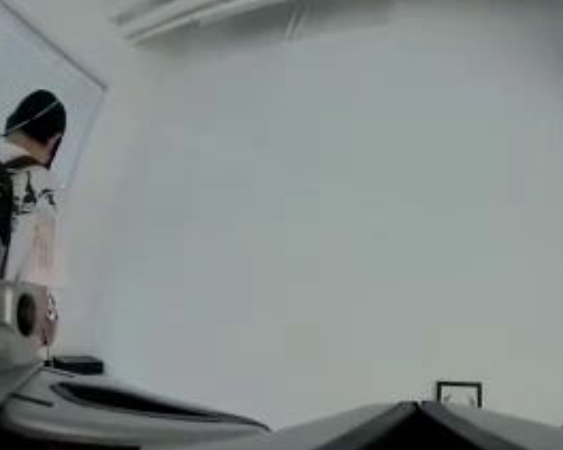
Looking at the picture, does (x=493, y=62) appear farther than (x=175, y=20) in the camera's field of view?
No

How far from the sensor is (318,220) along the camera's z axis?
4.299ft

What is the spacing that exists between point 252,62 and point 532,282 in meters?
1.858

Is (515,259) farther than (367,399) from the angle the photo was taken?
No

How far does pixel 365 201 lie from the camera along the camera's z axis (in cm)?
123.2

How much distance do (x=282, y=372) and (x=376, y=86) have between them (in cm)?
128.7

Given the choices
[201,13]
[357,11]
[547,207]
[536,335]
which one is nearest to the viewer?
[536,335]

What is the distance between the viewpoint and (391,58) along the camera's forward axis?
4.662 feet

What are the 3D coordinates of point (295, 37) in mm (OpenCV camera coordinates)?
(15, -1083, 1815)

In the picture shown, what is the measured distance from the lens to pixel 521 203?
3.004ft

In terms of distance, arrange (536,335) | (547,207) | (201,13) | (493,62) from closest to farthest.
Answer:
1. (536,335)
2. (547,207)
3. (493,62)
4. (201,13)

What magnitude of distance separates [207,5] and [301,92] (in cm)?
87.4

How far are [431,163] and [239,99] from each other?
1.139 m

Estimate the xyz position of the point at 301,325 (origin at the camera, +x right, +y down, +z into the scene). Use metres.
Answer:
(0.062, 0.374, 1.210)

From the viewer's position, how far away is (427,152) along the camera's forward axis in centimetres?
116.5

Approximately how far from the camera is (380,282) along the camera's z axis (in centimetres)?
110.2

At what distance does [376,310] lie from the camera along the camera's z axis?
3.539ft

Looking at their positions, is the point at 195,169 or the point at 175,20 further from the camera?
the point at 175,20

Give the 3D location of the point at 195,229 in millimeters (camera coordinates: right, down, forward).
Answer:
(-413, 18, 1647)

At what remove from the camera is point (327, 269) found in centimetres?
122.4

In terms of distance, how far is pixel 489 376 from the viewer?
81.0cm

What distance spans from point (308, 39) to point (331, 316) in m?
1.503

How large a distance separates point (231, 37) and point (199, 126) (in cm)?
72.3
